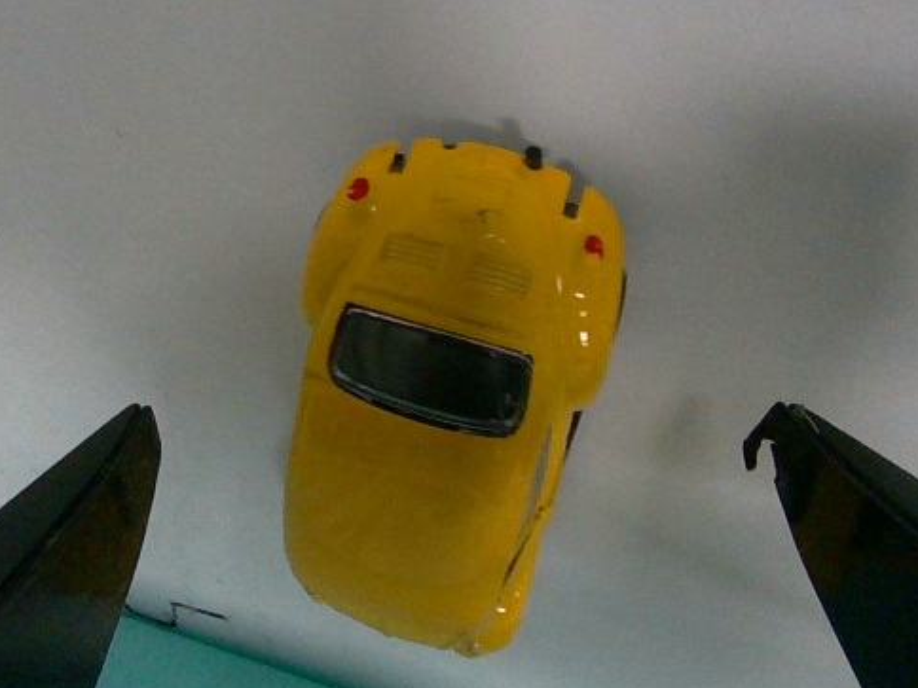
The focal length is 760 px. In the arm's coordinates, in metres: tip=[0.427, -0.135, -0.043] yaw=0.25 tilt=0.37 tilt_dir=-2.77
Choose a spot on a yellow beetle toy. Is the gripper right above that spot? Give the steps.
Yellow beetle toy: pixel (444, 433)
Spot straight below the gripper: (448, 410)
Offset right in the image: about 0.001 m
Offset up in the image: about 0.002 m
Image right, in the arm's axes = (cos(yaw), sin(yaw)) = (cos(0.25), sin(0.25)) = (0.969, 0.247)
Image up, in the arm's axes = (-sin(yaw), cos(yaw)) = (-0.247, 0.969)
Move = offset right * image right + offset up * image up = 0.001 * (0.969, 0.247) + 0.002 * (-0.247, 0.969) = (0.000, 0.002) m
Target = tip + move = (0.427, -0.135) + (0.000, 0.002) = (0.427, -0.133) m
Length of the move = sqrt(0.000^2 + 0.002^2) = 0.002 m
Lined up (within 0.02 m)? 0.002 < 0.02, so yes
